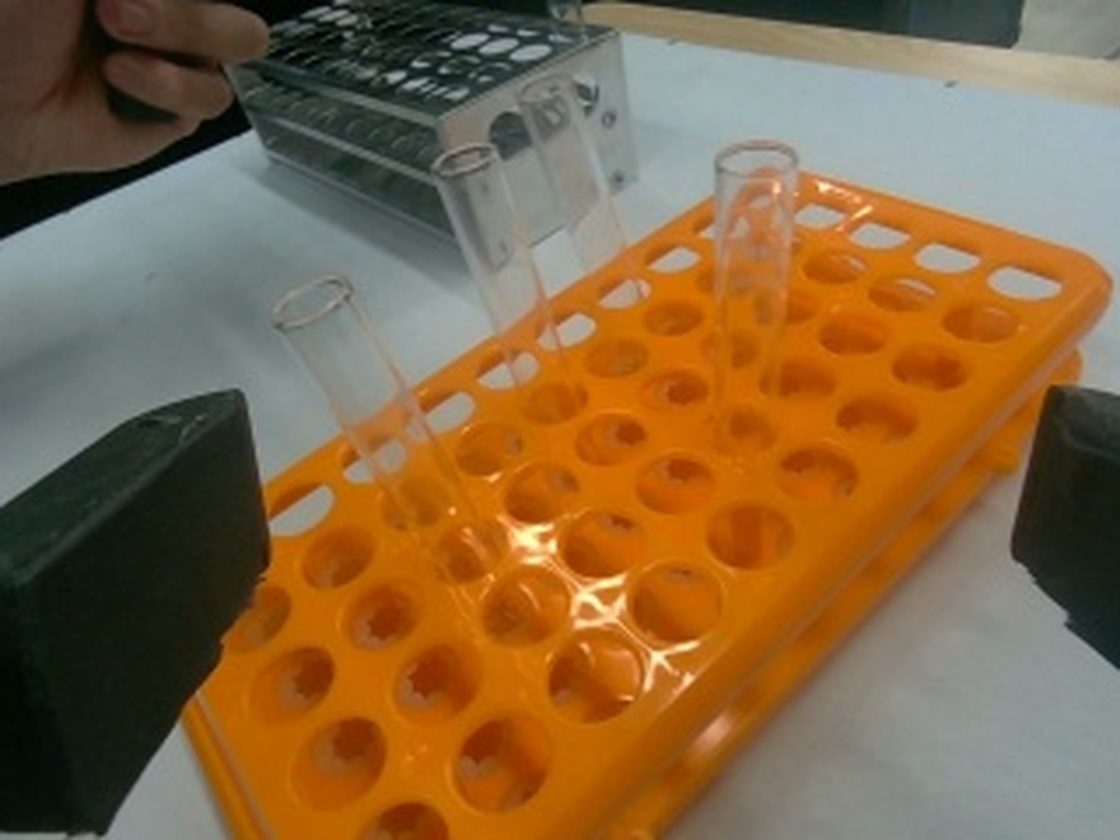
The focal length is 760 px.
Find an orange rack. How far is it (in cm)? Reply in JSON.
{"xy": [519, 701], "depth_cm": 14.5}
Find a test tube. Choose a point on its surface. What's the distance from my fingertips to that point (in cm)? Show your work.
Where the fingertips would meet: pixel (643, 464), depth ≈ 11.2 cm
Test tube: pixel (467, 166), depth ≈ 15.9 cm
Forward = object depth - fingertip depth = 15.9 - 11.2 = 4.7 cm
Right of the fingertips ≈ -3.3 cm
Down from the fingertips ≈ -6.0 cm
Distance = sqrt(forward^2 + right^2 + down^2) = sqrt(4.7^2 + (-3.3)^2 + (-6.0)^2) = 8.3 cm
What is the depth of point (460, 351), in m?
0.312
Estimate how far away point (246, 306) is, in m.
0.369
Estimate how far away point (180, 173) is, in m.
0.512
